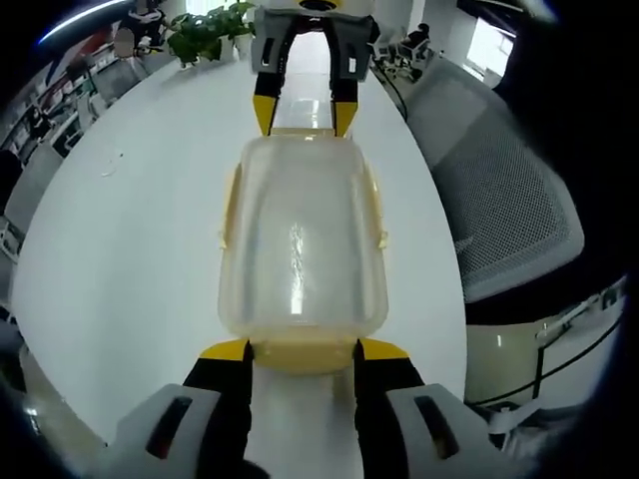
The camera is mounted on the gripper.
How much distance separates the camera from the surface at (x=449, y=262)?
[a] 20.9 cm
[b] 3.4 cm
[c] 6.2 cm
[d] 11.4 cm
a

How much distance separates the camera from the surface at (x=293, y=158)?
[a] 12.5 cm
[b] 6.3 cm
[c] 17.7 cm
[d] 8.9 cm
c

How much distance separates the camera from the surface at (x=312, y=336)?
[a] 21.5 cm
[b] 11.4 cm
b

How much distance separates the camera from the surface at (x=391, y=156)?
[a] 50.2 cm
[b] 28.7 cm
b

How much distance separates the camera from the surface at (x=319, y=159)?
[a] 62.5 cm
[b] 9.6 cm
[c] 33.5 cm
[d] 18.0 cm
d

How much distance separates the camera from the surface at (x=471, y=155)?
[a] 36.1 cm
[b] 24.4 cm
b

Determine the distance from the surface at (x=312, y=336) to the surface at (x=298, y=109).
[a] 38.0 cm
[b] 23.6 cm
[c] 9.1 cm
[d] 14.7 cm
a

